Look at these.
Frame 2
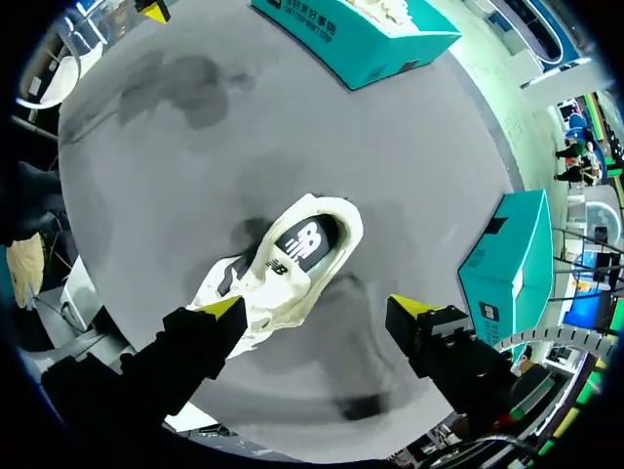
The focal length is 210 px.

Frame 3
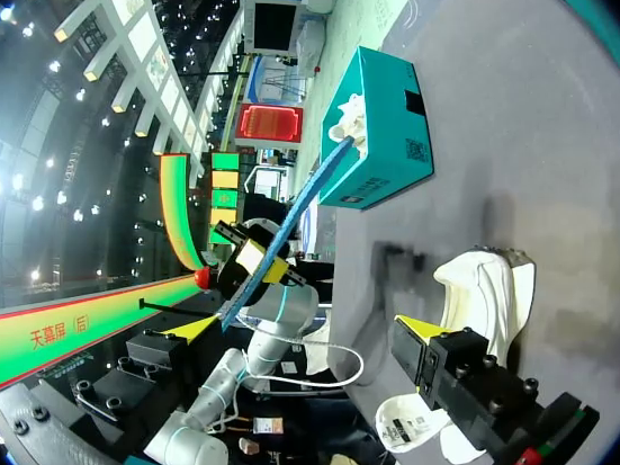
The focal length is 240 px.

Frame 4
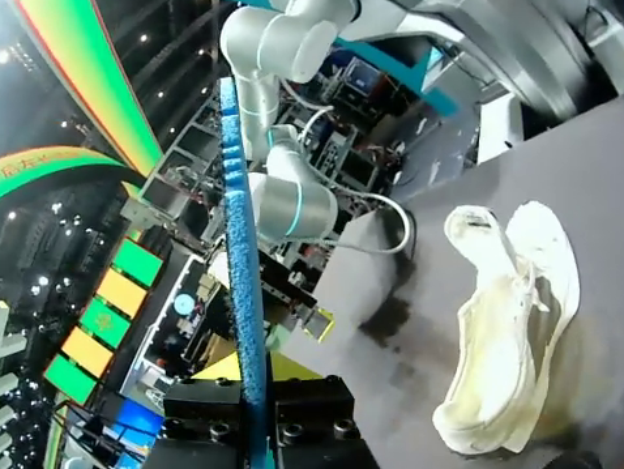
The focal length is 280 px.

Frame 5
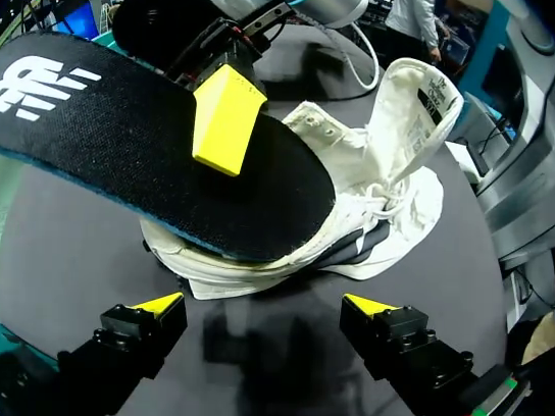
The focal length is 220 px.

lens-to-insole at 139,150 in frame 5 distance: 5.7 cm
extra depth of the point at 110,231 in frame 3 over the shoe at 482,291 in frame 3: 470.7 cm
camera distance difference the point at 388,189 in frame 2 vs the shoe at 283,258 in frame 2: 10.9 cm
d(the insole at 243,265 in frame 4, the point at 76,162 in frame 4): 555.0 cm
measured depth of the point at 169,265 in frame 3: 756.2 cm
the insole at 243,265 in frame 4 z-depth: 7.7 cm
